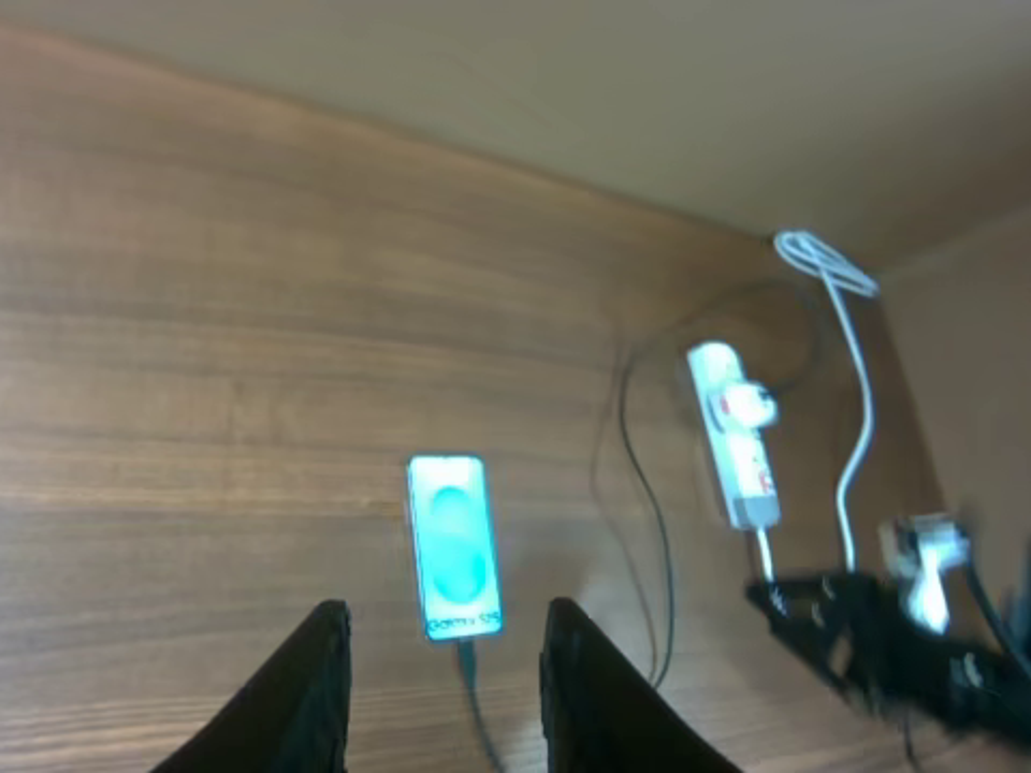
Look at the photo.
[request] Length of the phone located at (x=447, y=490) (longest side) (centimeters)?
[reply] 14.2 centimeters
